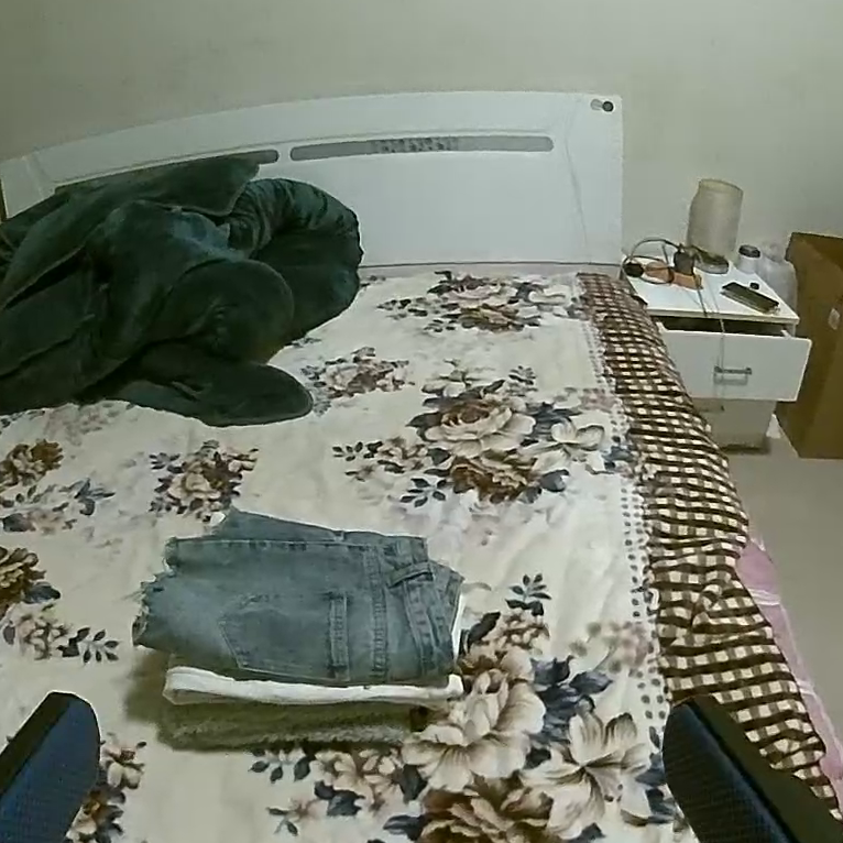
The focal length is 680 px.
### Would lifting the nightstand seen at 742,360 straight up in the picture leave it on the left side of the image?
no

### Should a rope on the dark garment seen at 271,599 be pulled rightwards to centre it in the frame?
yes

